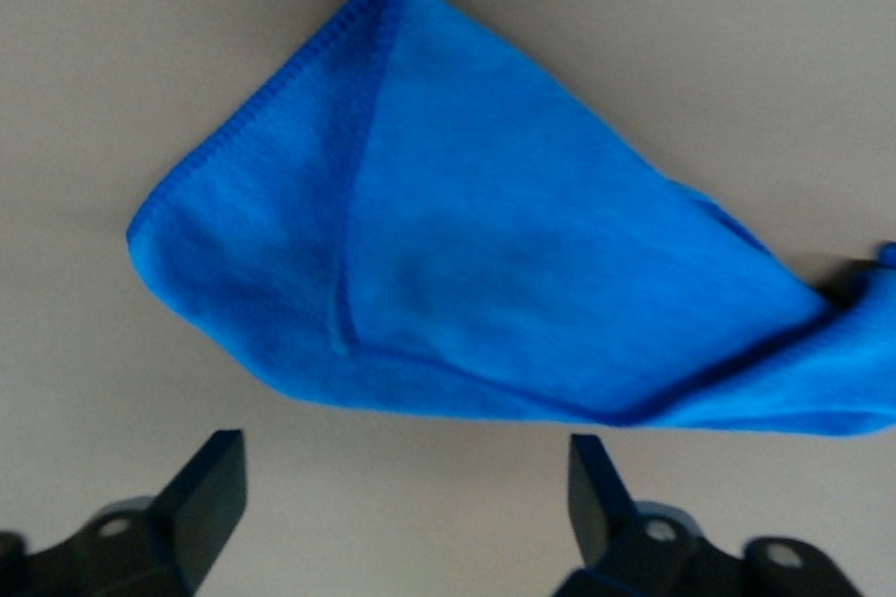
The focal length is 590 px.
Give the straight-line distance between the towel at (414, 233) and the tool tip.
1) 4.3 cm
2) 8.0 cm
2
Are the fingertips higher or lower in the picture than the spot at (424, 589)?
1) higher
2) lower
1
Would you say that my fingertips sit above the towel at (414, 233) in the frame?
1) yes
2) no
2
